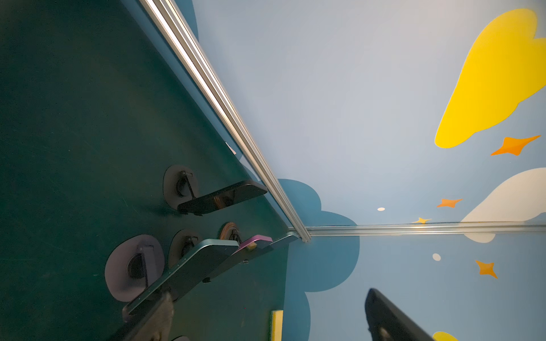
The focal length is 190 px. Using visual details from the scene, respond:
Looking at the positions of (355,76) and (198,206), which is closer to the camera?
(198,206)

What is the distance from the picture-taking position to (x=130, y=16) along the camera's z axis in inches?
11.78

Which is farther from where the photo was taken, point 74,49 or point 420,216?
point 420,216

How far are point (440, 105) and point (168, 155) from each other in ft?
1.703

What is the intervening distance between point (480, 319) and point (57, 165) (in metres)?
1.076

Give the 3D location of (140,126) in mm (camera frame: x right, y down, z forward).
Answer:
(-202, -93, 301)

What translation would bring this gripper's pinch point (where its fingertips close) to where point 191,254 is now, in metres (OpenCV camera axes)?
(-0.082, 0.014, 0.111)

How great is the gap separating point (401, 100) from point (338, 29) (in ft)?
0.594

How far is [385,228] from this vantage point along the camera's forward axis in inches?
31.72

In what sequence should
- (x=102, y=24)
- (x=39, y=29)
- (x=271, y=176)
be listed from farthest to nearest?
(x=271, y=176), (x=102, y=24), (x=39, y=29)

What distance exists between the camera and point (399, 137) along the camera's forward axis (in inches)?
17.35

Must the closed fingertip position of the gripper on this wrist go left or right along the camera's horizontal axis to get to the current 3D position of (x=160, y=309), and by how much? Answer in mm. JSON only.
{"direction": "left", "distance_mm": 45}

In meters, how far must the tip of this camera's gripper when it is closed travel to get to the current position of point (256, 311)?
0.571

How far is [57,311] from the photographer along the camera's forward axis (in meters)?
0.201

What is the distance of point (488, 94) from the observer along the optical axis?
1.113ft

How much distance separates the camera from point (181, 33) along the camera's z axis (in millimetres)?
279

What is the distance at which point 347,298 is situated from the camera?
75.9 centimetres

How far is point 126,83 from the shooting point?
0.937 feet

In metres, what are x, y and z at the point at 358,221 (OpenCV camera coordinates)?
(0.383, 0.127, 0.814)

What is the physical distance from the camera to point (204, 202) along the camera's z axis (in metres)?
0.308

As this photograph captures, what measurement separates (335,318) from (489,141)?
69.2 cm

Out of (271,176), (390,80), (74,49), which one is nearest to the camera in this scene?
(74,49)

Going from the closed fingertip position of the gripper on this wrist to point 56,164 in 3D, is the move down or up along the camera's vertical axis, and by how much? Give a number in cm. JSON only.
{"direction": "up", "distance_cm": 7.8}

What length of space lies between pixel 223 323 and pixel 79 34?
1.725 ft

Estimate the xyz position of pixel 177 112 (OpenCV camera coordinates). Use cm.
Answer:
(-17.7, -14.0, 36.9)

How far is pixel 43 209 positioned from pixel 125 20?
0.277 meters
